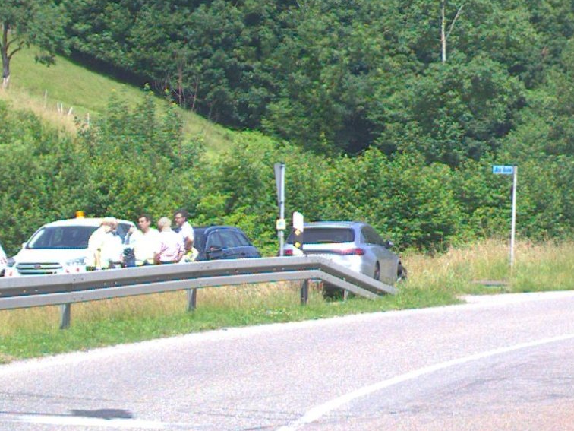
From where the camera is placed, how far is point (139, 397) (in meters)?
18.7

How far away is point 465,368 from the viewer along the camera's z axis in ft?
75.4

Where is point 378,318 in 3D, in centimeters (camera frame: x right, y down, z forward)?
(106, 119, 3011)

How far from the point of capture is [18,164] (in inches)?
2752

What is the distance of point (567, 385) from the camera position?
21.4 meters

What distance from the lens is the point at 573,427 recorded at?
667 inches

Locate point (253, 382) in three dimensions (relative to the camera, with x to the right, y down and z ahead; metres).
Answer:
(-0.26, 1.30, 20.43)

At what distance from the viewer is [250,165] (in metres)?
77.1

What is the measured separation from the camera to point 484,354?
2465 cm

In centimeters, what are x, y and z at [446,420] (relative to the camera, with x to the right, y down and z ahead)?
(106, 136, 1730)

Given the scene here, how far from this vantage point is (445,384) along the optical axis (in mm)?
20952

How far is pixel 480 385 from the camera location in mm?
21065
